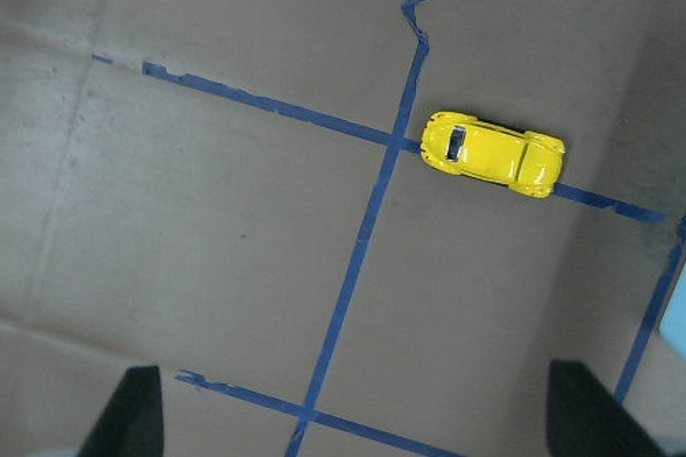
Input: the move, not forward, that aims the claw at the yellow beetle car seen at (463, 143) (meters)?
Output: Right: 0.107m, up: 0.033m
Input: Question for the scene: gripper goes 0.16m ahead in its facing direction — is the yellow beetle car seen at (463, 143) still beyond it? (Y/N)
Output: Y
